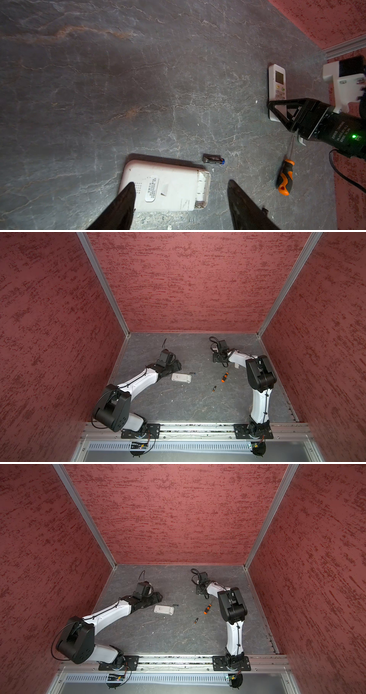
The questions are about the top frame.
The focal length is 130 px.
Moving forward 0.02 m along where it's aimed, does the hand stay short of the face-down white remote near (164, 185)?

Yes.

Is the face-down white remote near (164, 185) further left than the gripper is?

Yes.

